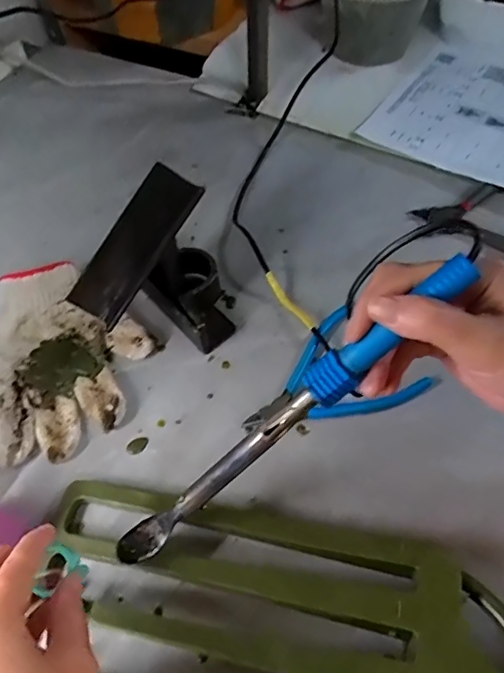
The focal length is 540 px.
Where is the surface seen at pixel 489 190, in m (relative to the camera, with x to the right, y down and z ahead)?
(0.242, -0.148, 0.541)

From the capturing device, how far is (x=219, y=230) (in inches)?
21.87

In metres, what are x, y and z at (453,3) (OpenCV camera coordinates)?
(0.270, -0.446, 0.711)

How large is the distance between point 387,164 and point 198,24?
38.1 centimetres

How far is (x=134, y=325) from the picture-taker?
480 mm

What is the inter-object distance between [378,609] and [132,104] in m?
0.625

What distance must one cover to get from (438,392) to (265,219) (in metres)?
0.251

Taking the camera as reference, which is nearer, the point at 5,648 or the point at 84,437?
the point at 5,648

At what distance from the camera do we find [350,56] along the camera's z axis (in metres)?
0.708

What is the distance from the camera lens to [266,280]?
0.503m

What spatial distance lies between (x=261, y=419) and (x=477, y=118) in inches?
17.89

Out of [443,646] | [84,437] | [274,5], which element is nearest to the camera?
[443,646]

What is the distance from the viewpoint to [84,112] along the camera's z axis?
691 millimetres

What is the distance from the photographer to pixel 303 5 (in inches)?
28.72

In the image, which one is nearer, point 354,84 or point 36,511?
point 36,511

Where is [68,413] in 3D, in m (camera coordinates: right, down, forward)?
(-0.151, 0.064, 0.445)

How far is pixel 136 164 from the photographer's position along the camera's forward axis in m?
0.632

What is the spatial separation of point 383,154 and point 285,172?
0.115 meters

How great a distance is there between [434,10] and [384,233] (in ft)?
1.481

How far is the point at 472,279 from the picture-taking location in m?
0.273

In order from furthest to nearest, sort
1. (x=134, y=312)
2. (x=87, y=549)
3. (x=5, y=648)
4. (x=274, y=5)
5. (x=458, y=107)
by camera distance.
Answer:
(x=274, y=5)
(x=458, y=107)
(x=134, y=312)
(x=87, y=549)
(x=5, y=648)

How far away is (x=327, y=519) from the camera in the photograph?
15.38 inches
